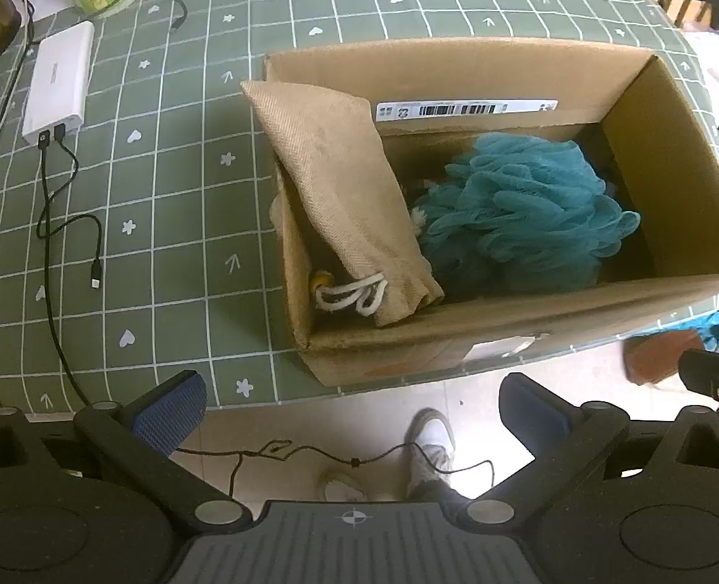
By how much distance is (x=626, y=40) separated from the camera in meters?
0.45

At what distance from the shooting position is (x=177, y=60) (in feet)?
1.38

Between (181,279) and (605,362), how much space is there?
3.629ft

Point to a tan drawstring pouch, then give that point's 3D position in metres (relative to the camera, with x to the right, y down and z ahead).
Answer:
[342, 193], at (-0.007, -0.043, 0.198)

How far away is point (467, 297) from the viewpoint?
10.20 inches

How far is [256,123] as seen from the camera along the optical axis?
39.9 cm

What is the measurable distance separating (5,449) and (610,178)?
37.5cm

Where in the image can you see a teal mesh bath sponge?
[527,212]

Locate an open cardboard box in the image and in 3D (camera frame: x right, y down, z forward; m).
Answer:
(679, 168), at (0.213, -0.079, 0.243)

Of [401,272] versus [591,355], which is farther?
[591,355]

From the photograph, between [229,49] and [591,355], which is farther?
[591,355]

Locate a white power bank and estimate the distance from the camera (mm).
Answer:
(61, 79), 391 mm

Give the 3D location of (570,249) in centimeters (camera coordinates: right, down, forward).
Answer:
(11.3, -2.2, 22.8)

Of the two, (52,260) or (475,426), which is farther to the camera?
(475,426)

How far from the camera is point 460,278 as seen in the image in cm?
25.7

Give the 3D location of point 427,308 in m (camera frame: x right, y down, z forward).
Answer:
(0.033, 0.008, 0.221)

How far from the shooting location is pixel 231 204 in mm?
378

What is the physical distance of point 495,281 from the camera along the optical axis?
24.6 cm

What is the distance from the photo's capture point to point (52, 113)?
379 mm

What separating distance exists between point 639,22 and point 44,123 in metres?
0.75

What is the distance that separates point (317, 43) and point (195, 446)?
95.9 cm
